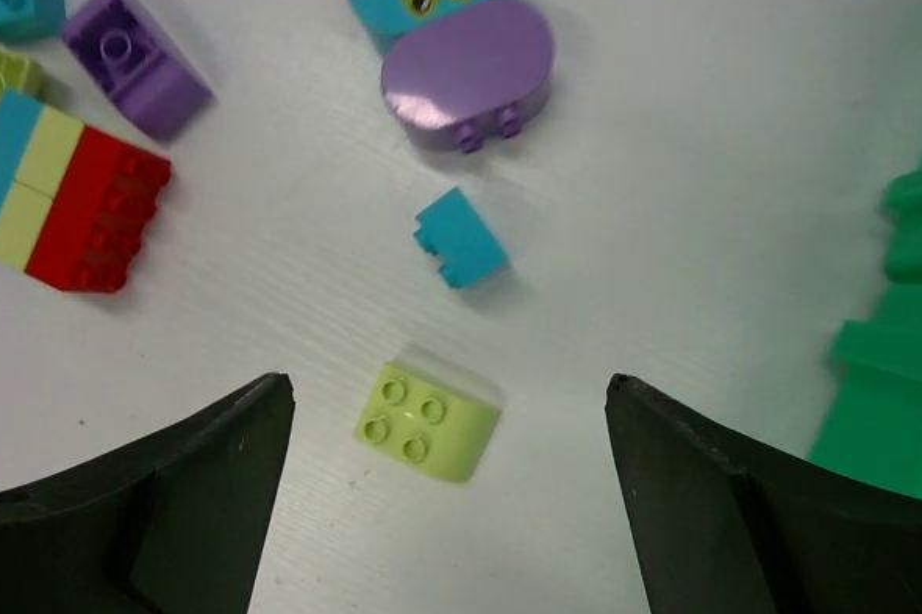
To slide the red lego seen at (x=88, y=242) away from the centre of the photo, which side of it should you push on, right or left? right
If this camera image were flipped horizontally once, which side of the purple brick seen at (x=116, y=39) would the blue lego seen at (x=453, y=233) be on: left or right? left
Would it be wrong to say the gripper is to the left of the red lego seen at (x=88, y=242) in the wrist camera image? yes
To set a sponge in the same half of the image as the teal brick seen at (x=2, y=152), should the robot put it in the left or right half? left
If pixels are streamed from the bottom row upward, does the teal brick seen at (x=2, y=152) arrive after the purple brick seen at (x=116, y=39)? no
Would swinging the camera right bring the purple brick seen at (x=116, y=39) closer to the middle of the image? no
